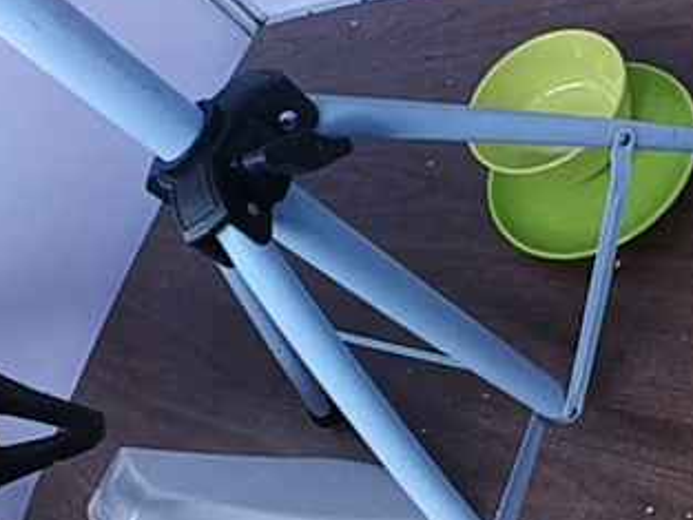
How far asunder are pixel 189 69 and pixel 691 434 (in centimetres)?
77.6

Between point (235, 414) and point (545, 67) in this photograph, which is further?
point (235, 414)

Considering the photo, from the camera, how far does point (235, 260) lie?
0.218m

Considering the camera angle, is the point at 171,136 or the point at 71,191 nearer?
the point at 171,136

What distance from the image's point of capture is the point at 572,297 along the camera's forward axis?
0.440m

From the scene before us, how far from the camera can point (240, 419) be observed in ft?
1.944

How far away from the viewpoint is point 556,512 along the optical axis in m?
0.382

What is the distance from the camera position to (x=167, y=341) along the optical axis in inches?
28.42

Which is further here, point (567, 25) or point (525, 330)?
point (567, 25)

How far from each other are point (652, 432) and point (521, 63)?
0.265 metres

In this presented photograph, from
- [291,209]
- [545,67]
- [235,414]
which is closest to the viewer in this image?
[291,209]

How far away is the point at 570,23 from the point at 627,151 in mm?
300

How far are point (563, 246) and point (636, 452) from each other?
140 mm

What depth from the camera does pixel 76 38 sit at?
189 millimetres

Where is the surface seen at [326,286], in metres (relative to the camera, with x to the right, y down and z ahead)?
(-0.016, 0.021, 0.598)

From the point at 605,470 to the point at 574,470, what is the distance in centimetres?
1.9

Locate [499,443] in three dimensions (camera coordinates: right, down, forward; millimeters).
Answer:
(87, 109, 427)

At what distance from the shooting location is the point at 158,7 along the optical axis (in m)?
0.901

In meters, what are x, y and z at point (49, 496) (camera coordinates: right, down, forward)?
(-0.326, 0.253, 0.747)

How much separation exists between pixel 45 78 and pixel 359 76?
379 mm

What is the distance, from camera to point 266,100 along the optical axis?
222mm

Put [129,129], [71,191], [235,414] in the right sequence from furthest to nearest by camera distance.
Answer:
[71,191], [235,414], [129,129]

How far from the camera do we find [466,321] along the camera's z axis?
1.014 feet
